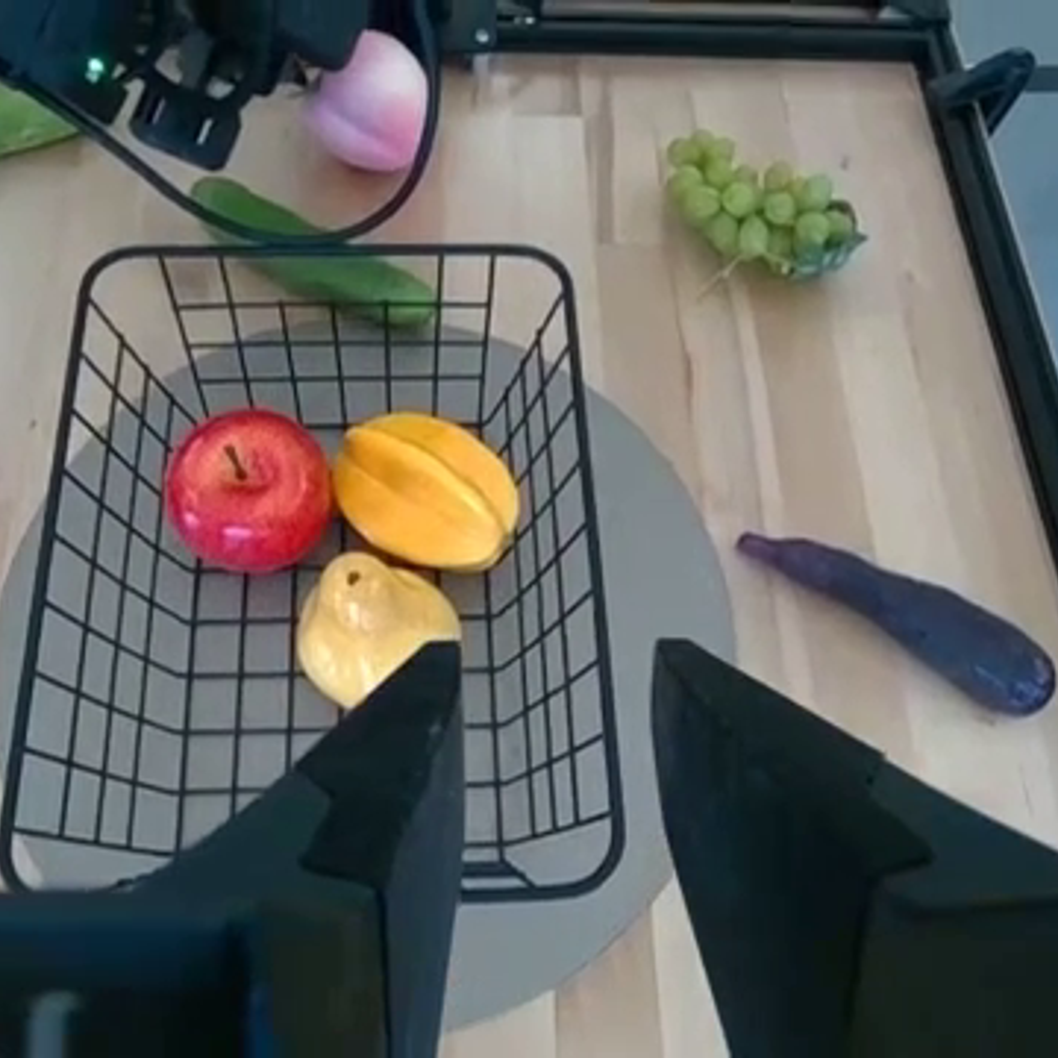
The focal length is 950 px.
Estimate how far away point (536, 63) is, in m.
0.662
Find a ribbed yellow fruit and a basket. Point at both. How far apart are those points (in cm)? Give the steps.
Ribbed yellow fruit: pixel (424, 486), depth: about 46.2 cm
Basket: pixel (171, 706), depth: about 47.6 cm
Difference in the image plane: about 16.9 cm
Depth difference = 47.6 - 46.2 = 1.4 cm
Distance = sqrt(difference in the image plane^2 + depth difference^2) = sqrt(16.9^2 + 1.4^2) = 17.0 cm
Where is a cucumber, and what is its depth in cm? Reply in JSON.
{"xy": [354, 280], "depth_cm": 54.5}
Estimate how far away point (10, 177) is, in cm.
60.8
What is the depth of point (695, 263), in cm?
59.8
